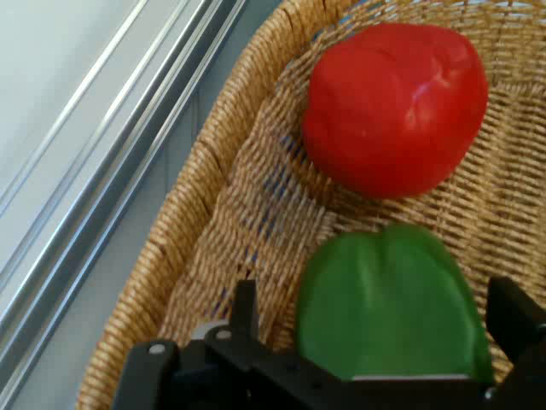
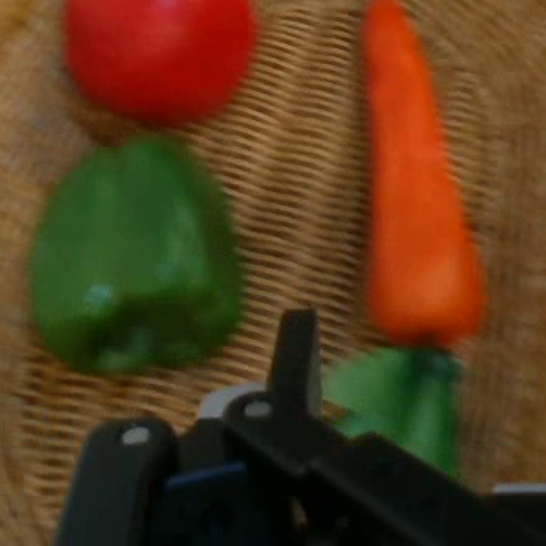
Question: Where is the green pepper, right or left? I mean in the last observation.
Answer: left

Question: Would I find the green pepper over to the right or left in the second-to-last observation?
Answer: right

